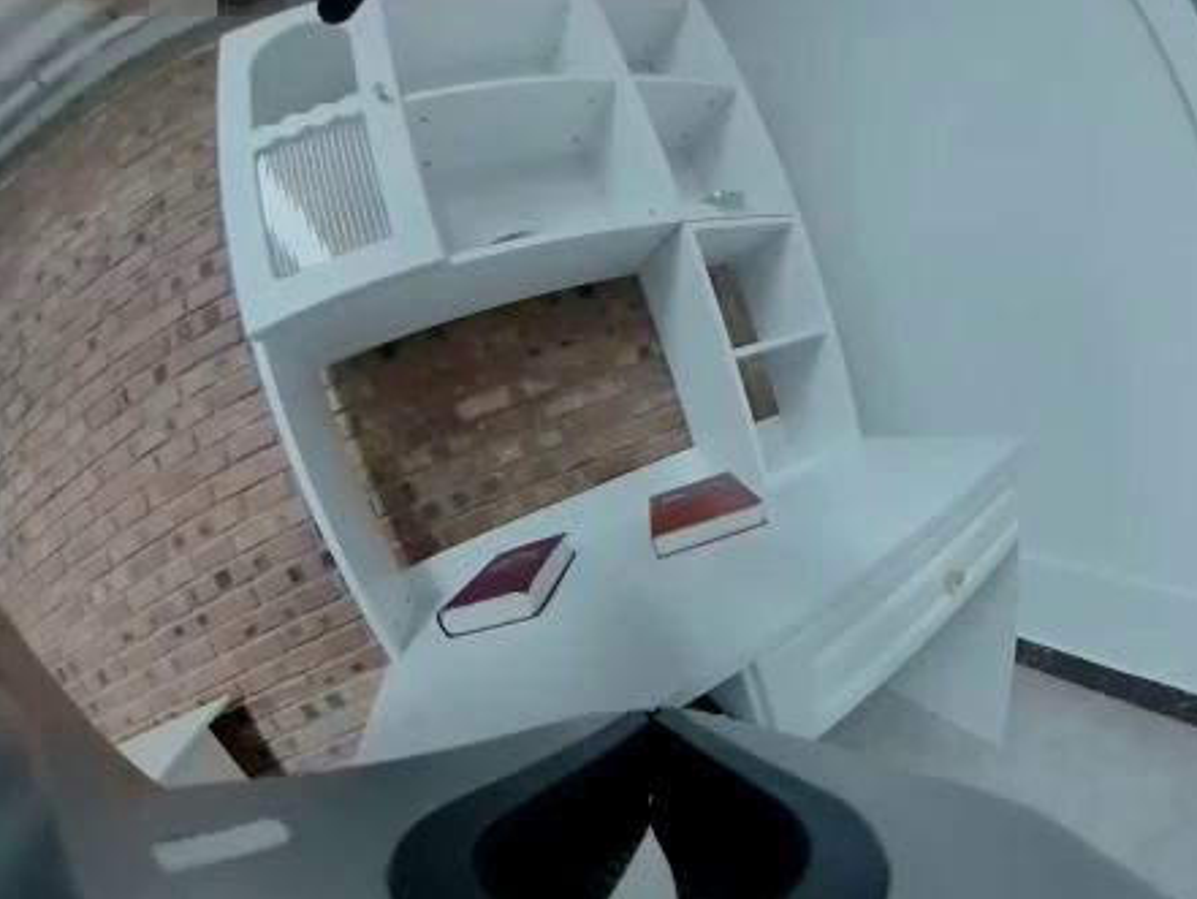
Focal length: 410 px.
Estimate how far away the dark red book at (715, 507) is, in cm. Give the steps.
Real size ~ 17.0 cm
Opposite edges: (651, 529), (757, 494)
Apparent size = sqrt((757 - 651)**2 + (529 - 494)**2) = 112 px
Distance from the camera = focal length * real size / apparent size = 410 * 17.0 / 112 = 62.2 cm
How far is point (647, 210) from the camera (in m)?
0.682
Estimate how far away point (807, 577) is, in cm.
41.2
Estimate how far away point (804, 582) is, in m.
0.405
